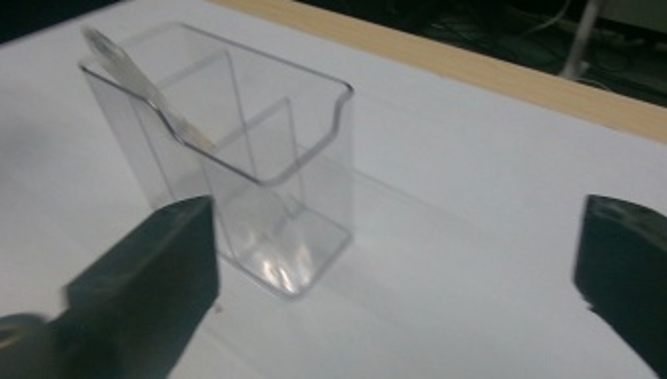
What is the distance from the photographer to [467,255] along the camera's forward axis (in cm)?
24.7

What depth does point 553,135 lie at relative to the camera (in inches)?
12.65

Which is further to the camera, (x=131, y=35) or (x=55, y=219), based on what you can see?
(x=131, y=35)

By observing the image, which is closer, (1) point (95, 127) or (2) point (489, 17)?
(1) point (95, 127)

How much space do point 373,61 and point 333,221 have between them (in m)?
0.228

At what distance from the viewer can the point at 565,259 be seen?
0.790 ft

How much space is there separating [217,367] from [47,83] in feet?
1.131

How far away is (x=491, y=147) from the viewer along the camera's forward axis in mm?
315

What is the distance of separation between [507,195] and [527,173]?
0.092ft

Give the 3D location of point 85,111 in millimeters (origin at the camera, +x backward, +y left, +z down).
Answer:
(-377, 209, -66)

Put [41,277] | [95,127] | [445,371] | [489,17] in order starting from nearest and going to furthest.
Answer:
[445,371]
[41,277]
[95,127]
[489,17]

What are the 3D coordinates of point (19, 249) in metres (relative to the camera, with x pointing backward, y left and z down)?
(-0.272, 0.190, 0.036)

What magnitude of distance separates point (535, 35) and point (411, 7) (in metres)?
0.513

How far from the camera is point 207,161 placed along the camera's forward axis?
0.183m

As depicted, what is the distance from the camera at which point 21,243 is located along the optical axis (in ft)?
0.903

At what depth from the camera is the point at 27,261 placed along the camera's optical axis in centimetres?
26.5

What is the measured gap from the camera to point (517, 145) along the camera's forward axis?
1.036 feet
